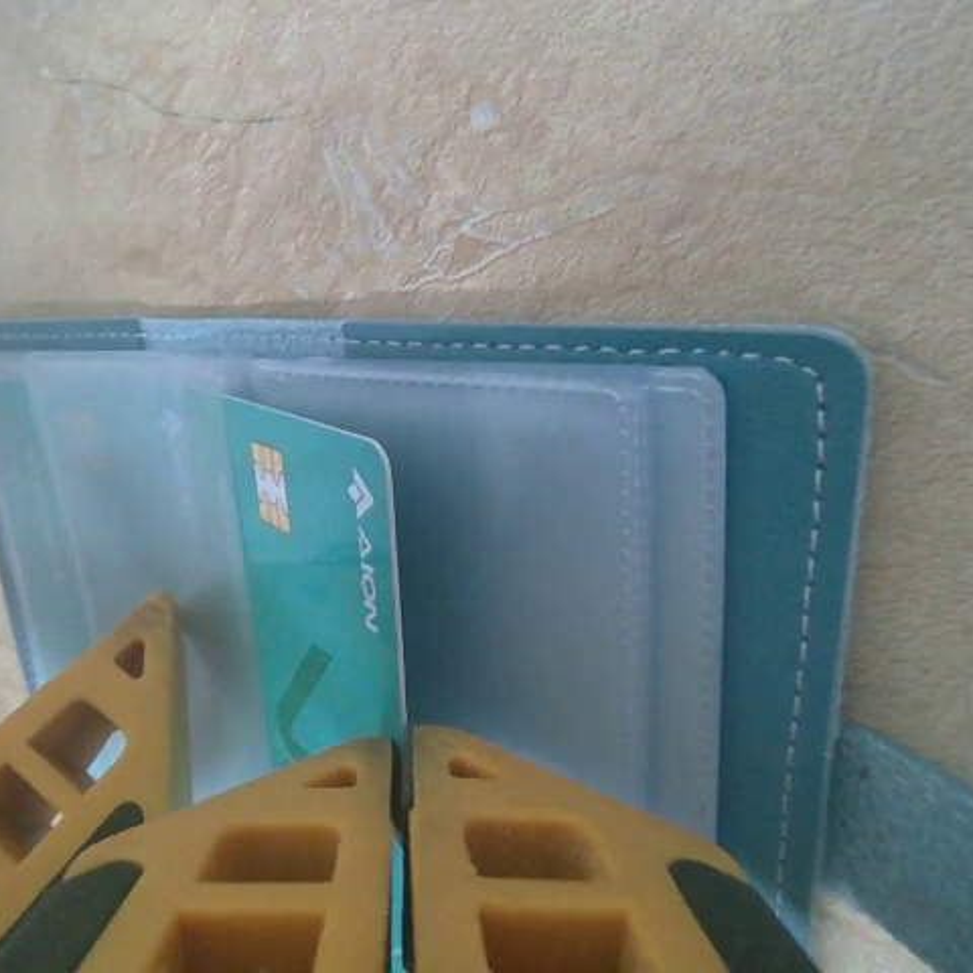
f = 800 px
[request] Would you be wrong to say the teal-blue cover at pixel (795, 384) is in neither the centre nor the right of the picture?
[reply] Yes.
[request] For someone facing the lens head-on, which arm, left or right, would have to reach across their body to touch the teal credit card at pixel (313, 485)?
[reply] Left.
